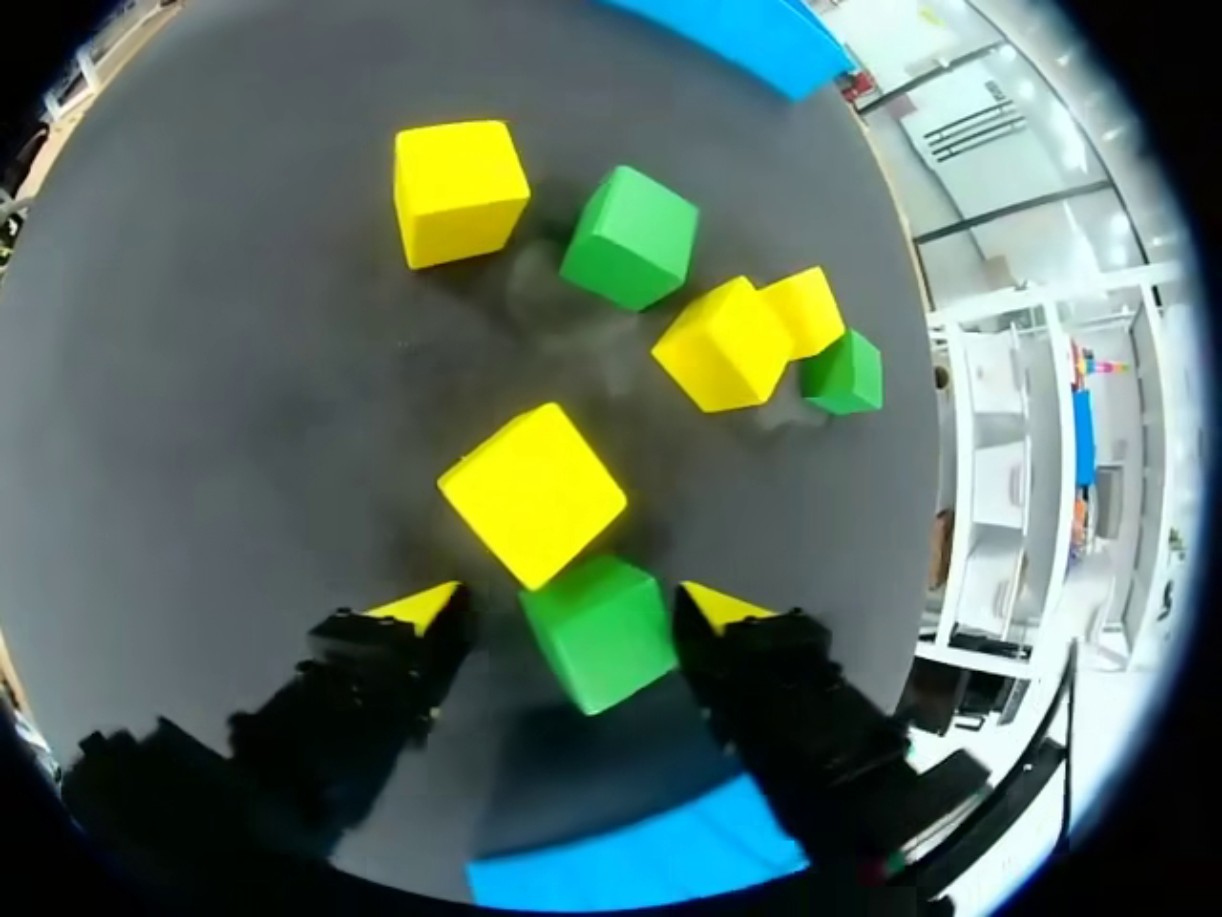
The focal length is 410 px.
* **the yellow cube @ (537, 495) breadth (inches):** 1.1
